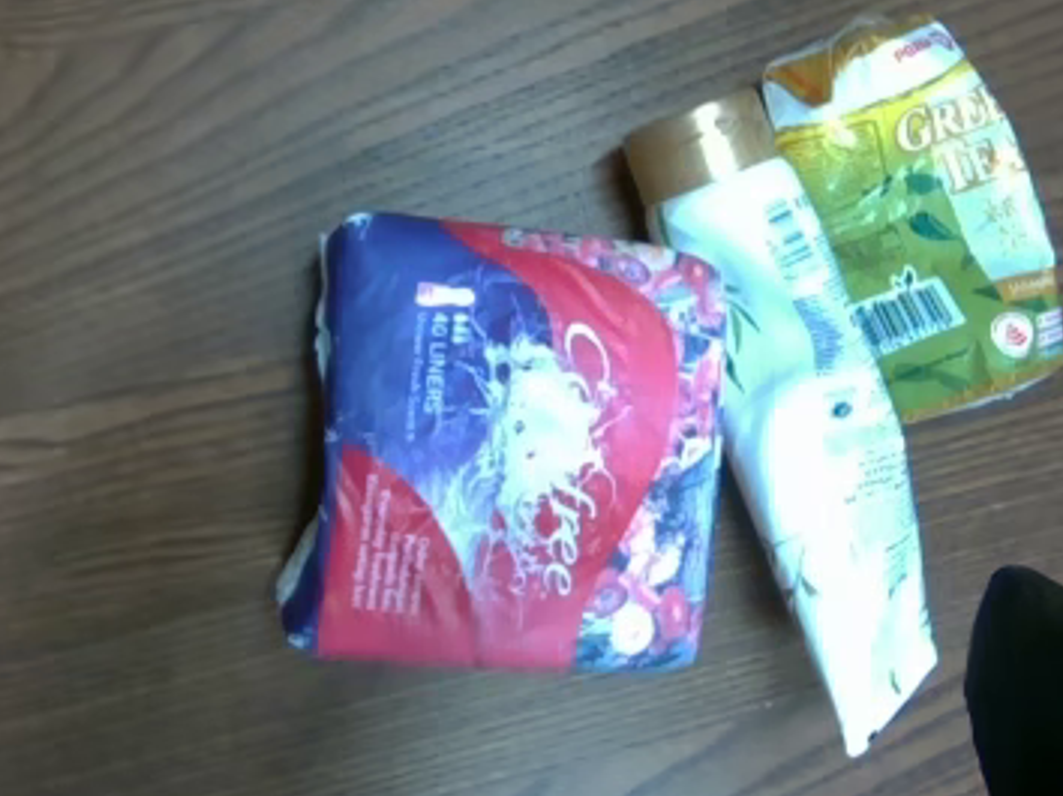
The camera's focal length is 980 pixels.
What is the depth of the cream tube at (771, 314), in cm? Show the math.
Physical size: about 20.2 cm
Edges: (701, 106), (903, 700)
Size in the image = sqrt((903 - 701)^2 + (700 - 106)^2) = 627 px
Depth = focal length * physical size / size in the image = 980 * 20.2 / 627 = 31.6 cm
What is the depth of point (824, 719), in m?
0.34
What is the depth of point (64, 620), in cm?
32.5
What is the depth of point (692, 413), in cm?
29.5
